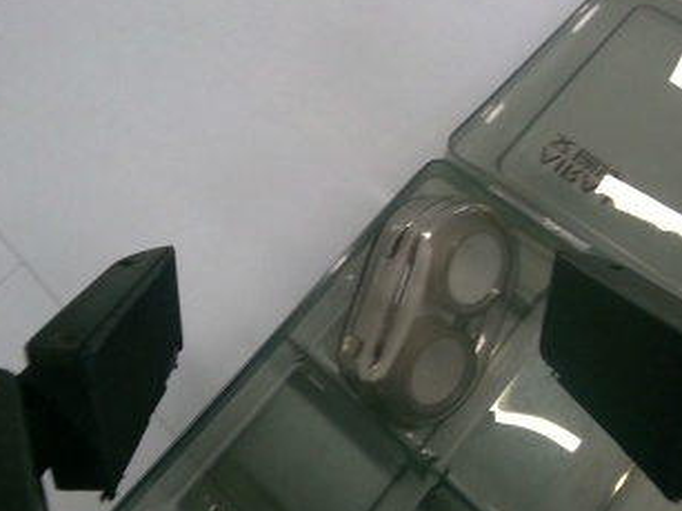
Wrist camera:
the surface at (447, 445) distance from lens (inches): 5.8
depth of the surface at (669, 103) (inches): 7.3
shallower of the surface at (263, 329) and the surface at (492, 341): surface at (492, 341)
